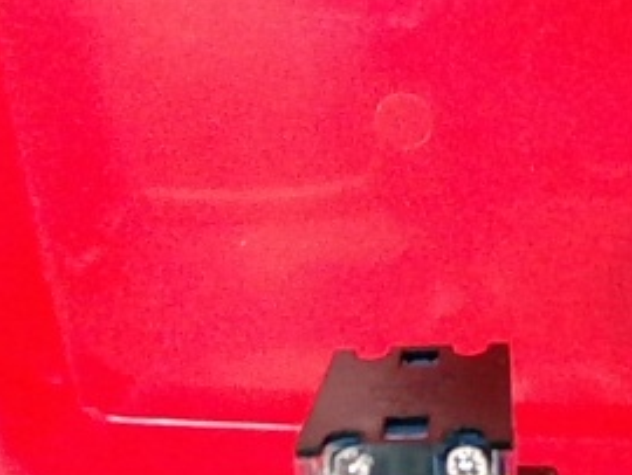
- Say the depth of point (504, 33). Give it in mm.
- 232 mm.
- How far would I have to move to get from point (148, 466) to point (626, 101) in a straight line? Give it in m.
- My estimate is 0.188 m.
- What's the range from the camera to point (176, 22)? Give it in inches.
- That's 9.7 in.
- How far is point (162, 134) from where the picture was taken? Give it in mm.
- Its depth is about 263 mm.
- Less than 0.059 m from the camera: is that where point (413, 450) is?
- no
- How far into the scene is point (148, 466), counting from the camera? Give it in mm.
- Close to 306 mm.
